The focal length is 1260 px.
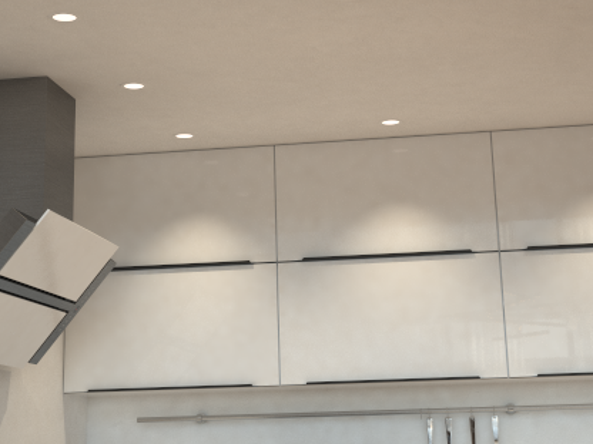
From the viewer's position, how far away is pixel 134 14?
352 centimetres

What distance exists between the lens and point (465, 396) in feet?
16.8

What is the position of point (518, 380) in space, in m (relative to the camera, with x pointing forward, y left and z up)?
(4.93, -0.85, -0.60)

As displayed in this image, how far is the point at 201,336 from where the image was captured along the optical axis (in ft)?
16.4

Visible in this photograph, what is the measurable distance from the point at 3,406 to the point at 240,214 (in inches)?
47.2

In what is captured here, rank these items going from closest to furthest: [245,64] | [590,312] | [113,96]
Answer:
[245,64], [113,96], [590,312]

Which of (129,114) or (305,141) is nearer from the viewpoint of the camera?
(129,114)

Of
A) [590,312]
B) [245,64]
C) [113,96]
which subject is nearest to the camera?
[245,64]

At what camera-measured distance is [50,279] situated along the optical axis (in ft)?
13.5

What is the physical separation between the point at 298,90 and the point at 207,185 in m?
0.91

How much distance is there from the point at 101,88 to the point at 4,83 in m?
0.33

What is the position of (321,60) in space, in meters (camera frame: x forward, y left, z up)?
(3.99, -0.08, 0.51)

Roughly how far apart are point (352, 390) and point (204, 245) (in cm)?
84

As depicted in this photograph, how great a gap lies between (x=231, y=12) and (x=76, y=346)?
2004 mm

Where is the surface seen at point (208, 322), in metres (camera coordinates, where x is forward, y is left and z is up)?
(4.99, 0.34, -0.39)

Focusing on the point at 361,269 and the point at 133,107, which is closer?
the point at 133,107

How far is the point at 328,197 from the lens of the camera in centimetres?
500

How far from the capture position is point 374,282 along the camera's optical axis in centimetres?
492

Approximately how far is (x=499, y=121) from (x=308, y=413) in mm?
1393

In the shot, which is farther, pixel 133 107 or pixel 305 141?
pixel 305 141

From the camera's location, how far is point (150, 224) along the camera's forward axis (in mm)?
5099

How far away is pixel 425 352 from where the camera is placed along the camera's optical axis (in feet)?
15.9

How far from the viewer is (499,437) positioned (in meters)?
5.06
